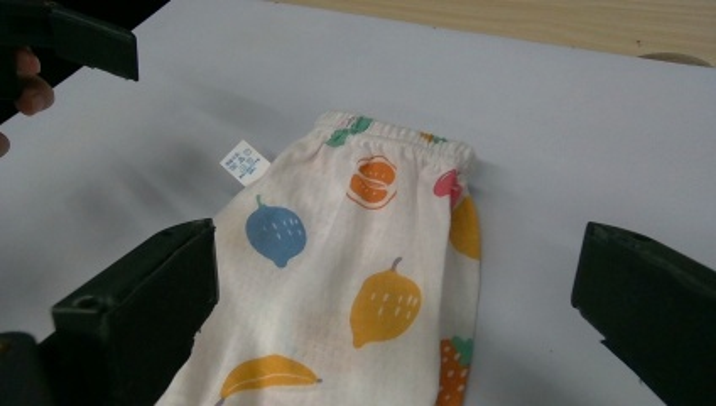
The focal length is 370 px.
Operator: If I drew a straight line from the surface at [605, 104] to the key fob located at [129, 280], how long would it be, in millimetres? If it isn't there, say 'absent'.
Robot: absent
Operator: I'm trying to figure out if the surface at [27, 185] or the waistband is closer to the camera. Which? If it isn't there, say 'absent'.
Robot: waistband
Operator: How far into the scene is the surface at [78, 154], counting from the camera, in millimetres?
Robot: 333
